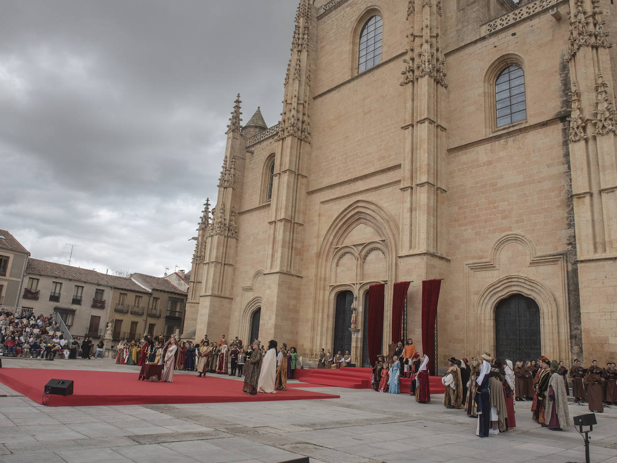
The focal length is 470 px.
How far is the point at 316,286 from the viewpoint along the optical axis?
20482mm

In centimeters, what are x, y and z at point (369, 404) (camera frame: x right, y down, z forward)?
(135, 385, 1031)

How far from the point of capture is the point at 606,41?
13359 millimetres

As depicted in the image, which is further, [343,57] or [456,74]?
[343,57]

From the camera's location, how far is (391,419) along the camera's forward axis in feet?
27.0

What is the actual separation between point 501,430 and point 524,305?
774cm

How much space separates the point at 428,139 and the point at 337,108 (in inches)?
270

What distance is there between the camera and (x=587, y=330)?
11842 millimetres

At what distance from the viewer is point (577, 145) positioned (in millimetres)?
13026

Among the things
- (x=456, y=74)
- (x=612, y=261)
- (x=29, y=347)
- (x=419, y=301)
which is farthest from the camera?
(x=29, y=347)

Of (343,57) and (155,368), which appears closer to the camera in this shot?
(155,368)

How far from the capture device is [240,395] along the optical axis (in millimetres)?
10511

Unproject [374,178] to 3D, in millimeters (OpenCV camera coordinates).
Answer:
(2738, -2169, 19186)

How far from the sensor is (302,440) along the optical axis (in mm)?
5941

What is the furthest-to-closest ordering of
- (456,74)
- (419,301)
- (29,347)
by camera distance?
(29,347)
(456,74)
(419,301)

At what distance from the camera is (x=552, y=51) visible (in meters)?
15.2

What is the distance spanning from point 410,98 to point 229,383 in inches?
470

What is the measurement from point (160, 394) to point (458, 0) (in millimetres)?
17968

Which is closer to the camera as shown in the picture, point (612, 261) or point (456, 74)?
point (612, 261)

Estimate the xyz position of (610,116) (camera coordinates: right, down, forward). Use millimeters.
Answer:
(8285, -3144, 12572)

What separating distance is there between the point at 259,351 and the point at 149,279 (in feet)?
117

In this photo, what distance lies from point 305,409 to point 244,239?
17.1 metres

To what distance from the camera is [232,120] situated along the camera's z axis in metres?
27.4
